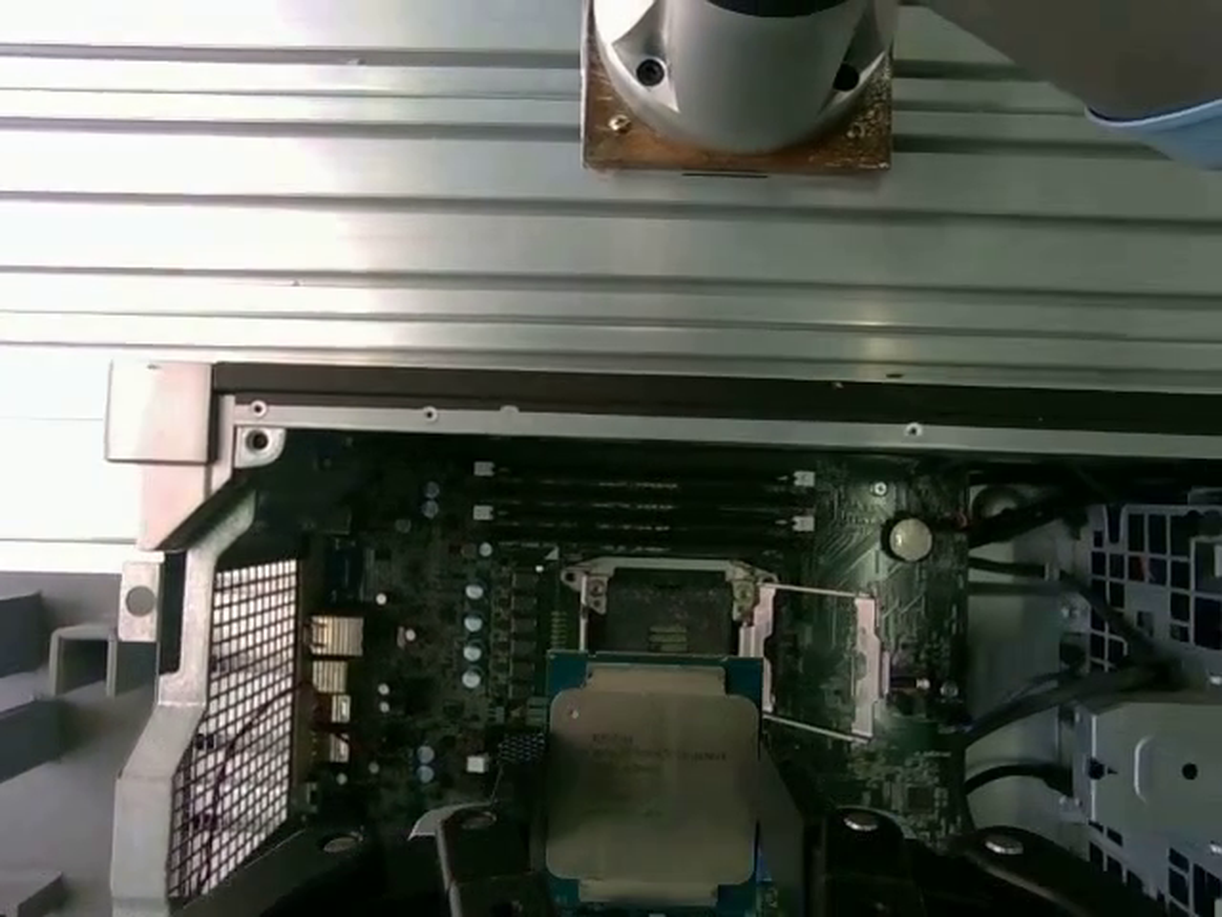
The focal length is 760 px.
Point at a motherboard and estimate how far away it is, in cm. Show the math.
Pixel: (472, 558)
Edge pixels: (309, 631), (961, 645)
Apparent size = √((961 − 309)² + (645 − 631)²) = 652 px
True size ≈ 30.1 cm
Distance from the camera = focal length × true size ÷ apparent size = 760 × 30.1 ÷ 652 = 35.1 cm
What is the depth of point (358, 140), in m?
0.397
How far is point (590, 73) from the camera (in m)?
0.387
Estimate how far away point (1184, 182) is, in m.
0.392
